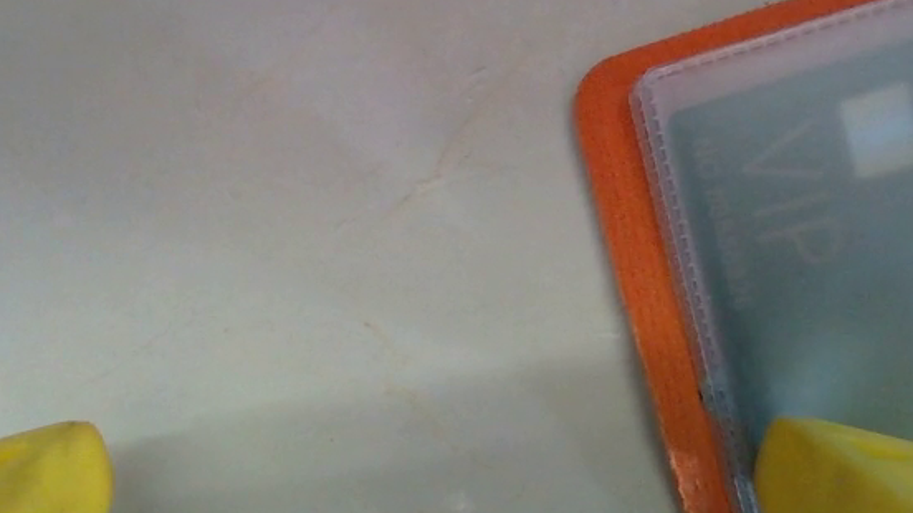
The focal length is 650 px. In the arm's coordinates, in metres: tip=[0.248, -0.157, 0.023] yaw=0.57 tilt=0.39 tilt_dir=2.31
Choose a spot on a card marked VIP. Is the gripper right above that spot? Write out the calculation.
Card marked VIP: at (801, 230)
Going straight down, the gripper lands at: (435, 429)
Error right in the image ≈ 0.053 m
Error up in the image ≈ 0.031 m
Image right, in the arm's axes = (cos(yaw), sin(yaw)) = (cos(0.57), sin(0.57)) = (0.842, 0.540)
Image up, in the arm's axes = (-sin(yaw), cos(yaw)) = (-0.540, 0.842)
Move = error right × image right + error up × image up = 0.053 × (0.842, 0.540) + 0.031 × (-0.540, 0.842) = (0.028, 0.055) m
Target = tip + move = (0.248, -0.157) + (0.028, 0.055) = (0.276, -0.102) m
Distance to move = √(0.028² + 0.055²) = 0.062 m
Lined up (within 0.02 m)? 0.062 ≥ 0.02, so no
